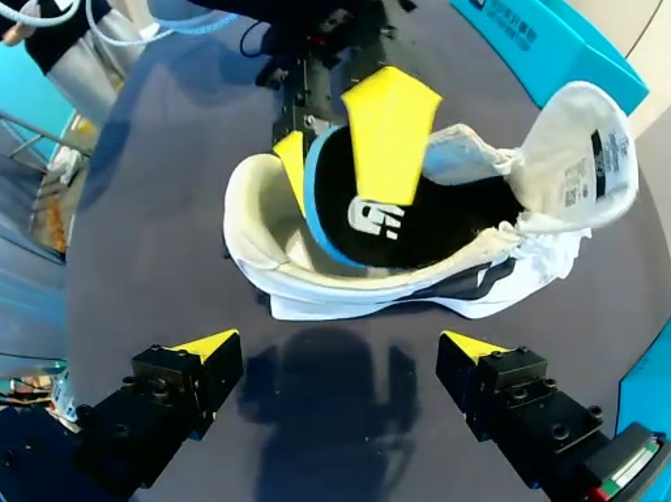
(1) Distance from the spot at [426, 262] to the spot at [338, 338]?
A) 6.9 inches
B) 1.6 inches
C) 4.2 inches
D) 2.6 inches
Solution: C
(2) How far does the camera sit from the white low-top sneaker located at [427, 267]?
A) 1.3 inches
B) 8.6 inches
C) 2.5 inches
D) 4.6 inches
Solution: D
(3) Next, the distance between the white low-top sneaker located at [427, 267] and the spot at [222, 316].
A) 6.3 inches
B) 3.8 inches
Solution: A
(4) how far away is the spot at [120, 340] from the spot at [384, 38]
A) 20.4 inches
B) 11.5 inches
Solution: B
(5) Distance of the spot at [296, 437] from the lens?
A) 4.3 inches
B) 6.9 inches
C) 11.1 inches
D) 2.7 inches
Solution: B
(6) Is the spot at [384, 38] at less than 6 inches from the camera?
A) No
B) Yes
Solution: B
(7) the spot at [120, 340] vs the spot at [162, 150], which is further away
A) the spot at [120, 340]
B) the spot at [162, 150]
Solution: B
